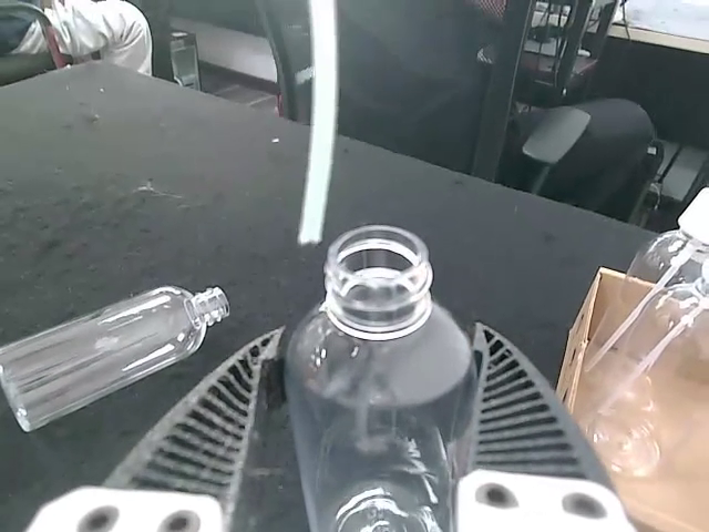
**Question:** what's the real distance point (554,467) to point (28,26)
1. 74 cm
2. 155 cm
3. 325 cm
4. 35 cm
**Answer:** 2. 155 cm

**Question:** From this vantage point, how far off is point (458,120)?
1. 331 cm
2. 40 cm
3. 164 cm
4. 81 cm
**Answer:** 4. 81 cm

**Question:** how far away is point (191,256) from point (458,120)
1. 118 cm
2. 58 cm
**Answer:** 2. 58 cm

